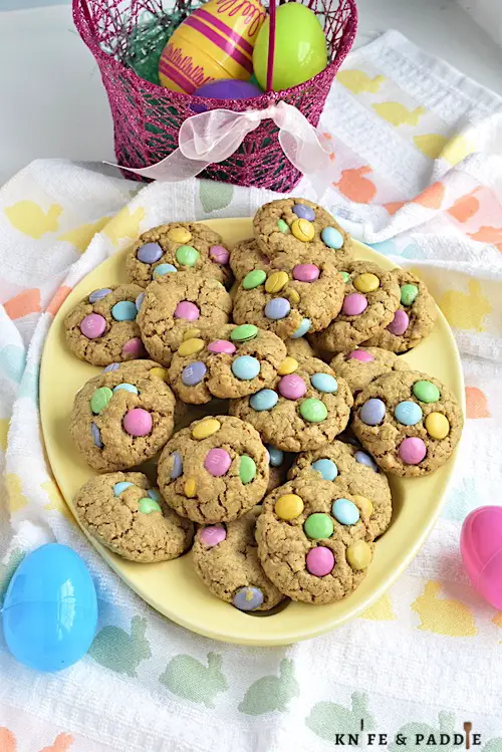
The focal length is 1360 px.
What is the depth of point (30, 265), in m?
0.79
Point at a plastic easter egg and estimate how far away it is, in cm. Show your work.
Position in the image: (229, 89)
Opposite edges: (194, 91), (260, 89)
Size in the image = sqrt((260 - 194)**2 + (91 - 89)**2) = 66 px
Physical size ~ 3.7 cm
Depth = focal length * physical size / size in the image = 1360 * 3.7 / 66 = 76.2 cm
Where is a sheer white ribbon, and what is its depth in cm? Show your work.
Position in the image: (229, 138)
Opposite edges: (108, 162), (325, 142)
Size in the image = sqrt((325 - 108)**2 + (162 - 142)**2) = 218 px
Physical size ~ 11.9 cm
Depth = focal length * physical size / size in the image = 1360 * 11.9 / 218 = 74.2 cm
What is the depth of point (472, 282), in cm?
76.1
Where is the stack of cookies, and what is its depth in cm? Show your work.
Position in the image: (256, 406)
Opposite edges: (229, 601), (280, 201)
Size in the image = sqrt((280 - 229)**2 + (601 - 201)**2) = 403 px
Physical size ~ 20.0 cm
Depth = focal length * physical size / size in the image = 1360 * 20.0 / 403 = 67.5 cm
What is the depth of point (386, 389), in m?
0.68
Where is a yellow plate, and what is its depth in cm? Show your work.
Position in the image: (179, 574)
Opposite edges: (40, 397), (408, 562)
Size in the image = sqrt((408 - 40)**2 + (562 - 397)**2) = 403 px
Physical size ~ 19.6 cm
Depth = focal length * physical size / size in the image = 1360 * 19.6 / 403 = 66.1 cm
